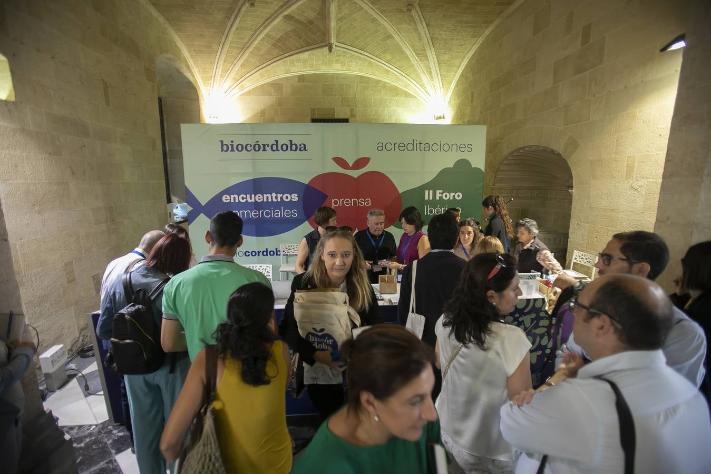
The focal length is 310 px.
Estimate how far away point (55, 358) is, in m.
3.145
